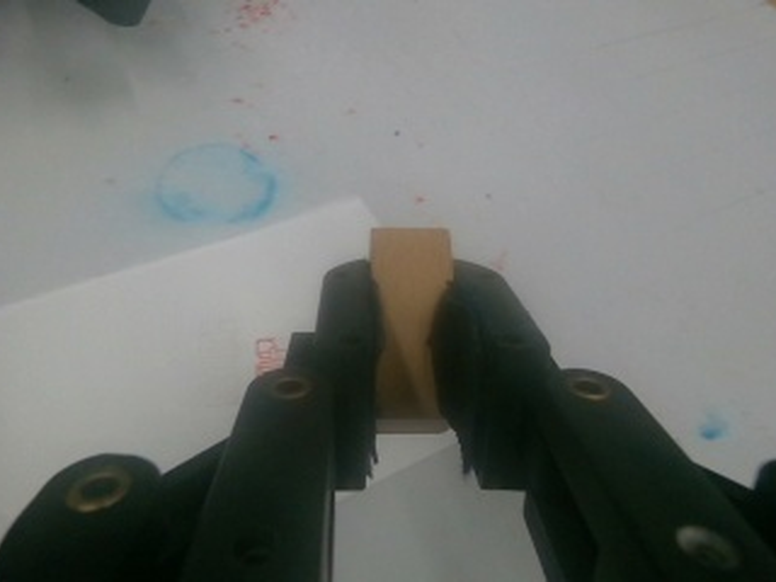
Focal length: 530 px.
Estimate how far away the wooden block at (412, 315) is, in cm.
9.9
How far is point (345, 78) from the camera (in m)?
0.263
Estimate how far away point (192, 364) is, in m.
0.177
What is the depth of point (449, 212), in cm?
22.4
